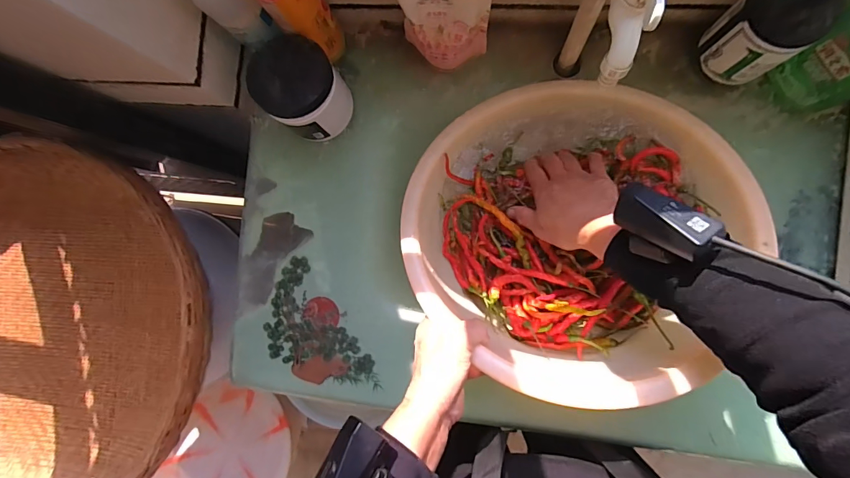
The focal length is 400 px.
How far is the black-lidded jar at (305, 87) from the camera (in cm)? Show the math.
Edge pixels: (260, 46), (344, 130)
Actual size ~ 13.7 cm
Size in pixels = sqrt((344 - 260)**2 + (130 - 46)**2) = 119 px
Distance from the camera = focal length * actual size / size in pixels = 400 * 13.7 / 119 = 46.1 cm
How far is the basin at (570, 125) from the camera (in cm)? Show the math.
Edge pixels: (400, 249), (779, 249)
Actual size ~ 39.2 cm
Size in pixels = 779 - 400 = 379 px
Distance from the camera = focal length * actual size / size in pixels = 400 * 39.2 / 379 = 41.4 cm
